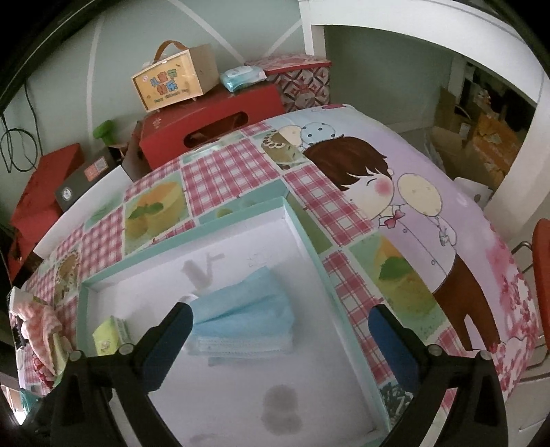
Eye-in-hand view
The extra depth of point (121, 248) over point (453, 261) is 3 inches.
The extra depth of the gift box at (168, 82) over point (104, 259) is 4 inches.
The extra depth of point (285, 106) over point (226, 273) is 11 inches.
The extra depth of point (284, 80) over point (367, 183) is 8 inches.
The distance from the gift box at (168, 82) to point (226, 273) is 20 inches.
